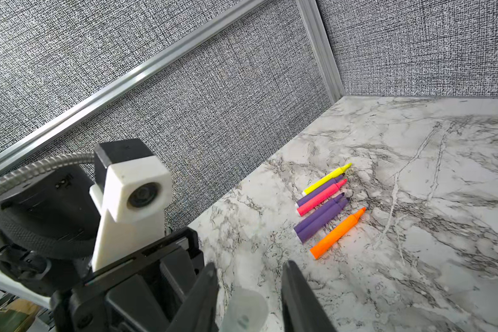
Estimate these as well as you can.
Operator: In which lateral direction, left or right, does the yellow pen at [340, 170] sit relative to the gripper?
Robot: right
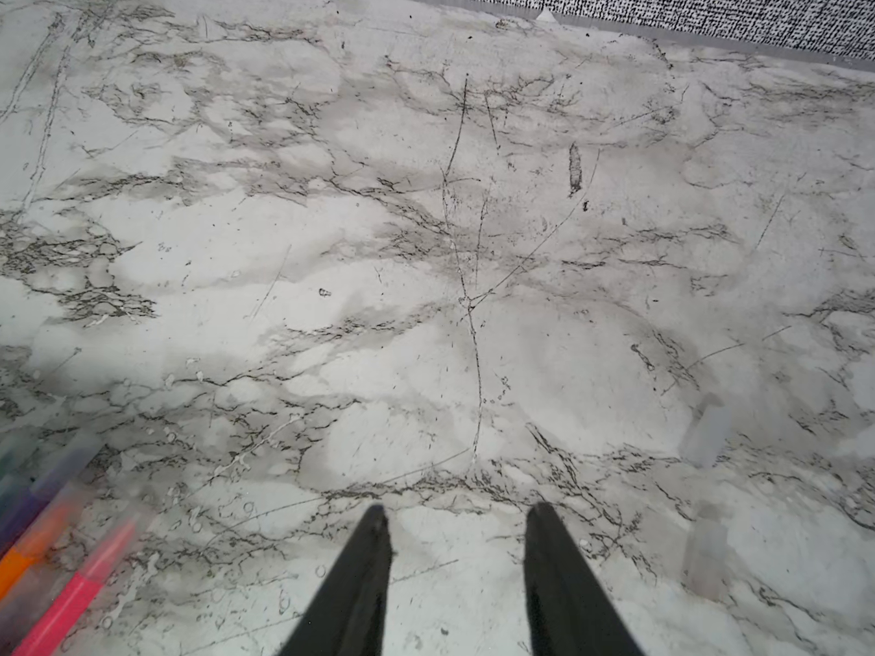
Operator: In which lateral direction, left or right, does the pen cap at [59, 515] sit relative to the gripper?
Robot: left
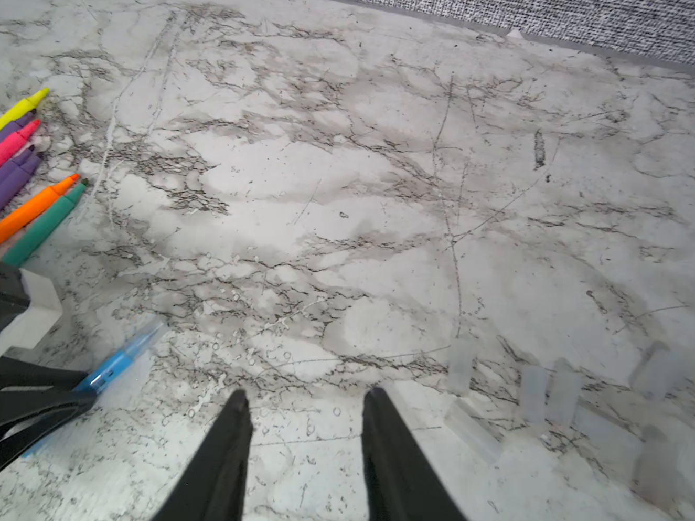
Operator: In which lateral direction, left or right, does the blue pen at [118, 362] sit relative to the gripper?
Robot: left
